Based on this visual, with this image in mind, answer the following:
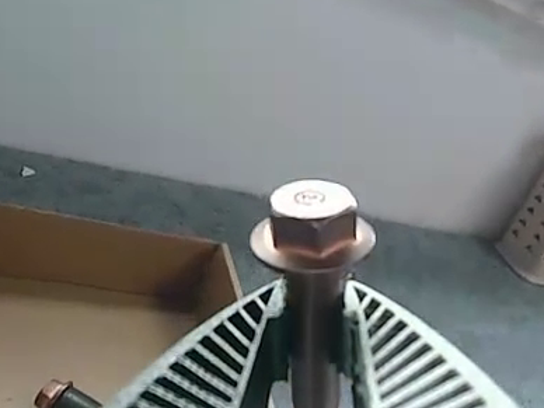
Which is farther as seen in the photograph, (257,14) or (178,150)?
(178,150)

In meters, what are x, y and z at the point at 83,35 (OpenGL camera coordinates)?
(-0.131, 0.118, -0.456)

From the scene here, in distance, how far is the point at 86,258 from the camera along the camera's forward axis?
0.377m

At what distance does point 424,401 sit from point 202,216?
438 millimetres

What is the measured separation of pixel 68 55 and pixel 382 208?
0.329m

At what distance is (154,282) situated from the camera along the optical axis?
1.316ft

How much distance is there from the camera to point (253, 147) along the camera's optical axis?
55.0 cm

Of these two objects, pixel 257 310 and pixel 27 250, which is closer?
pixel 257 310

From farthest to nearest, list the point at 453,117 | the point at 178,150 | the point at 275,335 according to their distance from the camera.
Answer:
the point at 453,117 > the point at 178,150 > the point at 275,335

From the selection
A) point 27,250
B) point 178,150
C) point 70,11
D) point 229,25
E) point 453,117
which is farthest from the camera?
point 453,117

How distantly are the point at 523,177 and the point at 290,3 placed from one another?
346 mm

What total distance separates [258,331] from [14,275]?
0.300 meters

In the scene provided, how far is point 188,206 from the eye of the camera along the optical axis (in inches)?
20.49

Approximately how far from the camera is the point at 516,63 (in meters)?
0.582

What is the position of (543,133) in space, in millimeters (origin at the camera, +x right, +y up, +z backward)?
(284, 74, -647)

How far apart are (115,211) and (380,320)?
39.3 centimetres

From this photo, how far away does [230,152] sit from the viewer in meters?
0.546

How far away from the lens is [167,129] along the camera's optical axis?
20.36 inches

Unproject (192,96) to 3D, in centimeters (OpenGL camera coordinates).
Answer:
(-6.2, 8.5, -50.7)

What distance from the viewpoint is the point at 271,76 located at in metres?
0.516

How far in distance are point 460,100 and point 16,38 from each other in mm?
379

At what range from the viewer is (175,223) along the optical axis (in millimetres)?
491

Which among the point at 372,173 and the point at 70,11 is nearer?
the point at 70,11
